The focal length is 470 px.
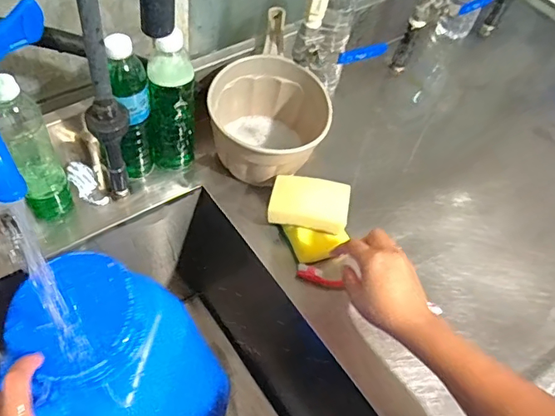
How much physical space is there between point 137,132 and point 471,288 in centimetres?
50.4

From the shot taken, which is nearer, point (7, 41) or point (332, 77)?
point (7, 41)

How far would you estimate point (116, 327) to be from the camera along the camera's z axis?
0.372 metres

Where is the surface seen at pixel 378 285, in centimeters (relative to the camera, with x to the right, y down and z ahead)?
(10.2, 8.4, 51.3)

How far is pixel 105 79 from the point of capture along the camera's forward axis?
0.512 meters

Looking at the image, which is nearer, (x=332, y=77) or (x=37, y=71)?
(x=37, y=71)

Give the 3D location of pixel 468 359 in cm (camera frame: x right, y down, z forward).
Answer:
(17.1, 14.3, 45.3)

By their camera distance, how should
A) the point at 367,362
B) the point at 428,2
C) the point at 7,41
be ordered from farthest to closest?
1. the point at 428,2
2. the point at 367,362
3. the point at 7,41

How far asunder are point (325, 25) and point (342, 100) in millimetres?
153

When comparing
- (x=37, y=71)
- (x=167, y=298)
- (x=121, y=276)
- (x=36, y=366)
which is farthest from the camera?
(x=37, y=71)

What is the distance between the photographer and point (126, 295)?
38.6cm

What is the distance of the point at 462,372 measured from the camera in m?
0.448

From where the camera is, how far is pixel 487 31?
41.34 inches

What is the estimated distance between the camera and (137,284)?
0.408 metres

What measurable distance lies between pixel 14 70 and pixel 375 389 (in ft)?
2.143

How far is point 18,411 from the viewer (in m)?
0.314

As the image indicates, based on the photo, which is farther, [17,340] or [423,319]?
[423,319]

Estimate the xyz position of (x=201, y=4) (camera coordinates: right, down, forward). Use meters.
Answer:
(-0.123, -0.308, 0.749)

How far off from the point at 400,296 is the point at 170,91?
0.375m

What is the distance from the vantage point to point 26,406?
1.048 feet

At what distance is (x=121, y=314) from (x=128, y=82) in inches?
12.42

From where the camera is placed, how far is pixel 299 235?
0.642 meters

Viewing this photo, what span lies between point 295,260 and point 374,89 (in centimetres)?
43.0
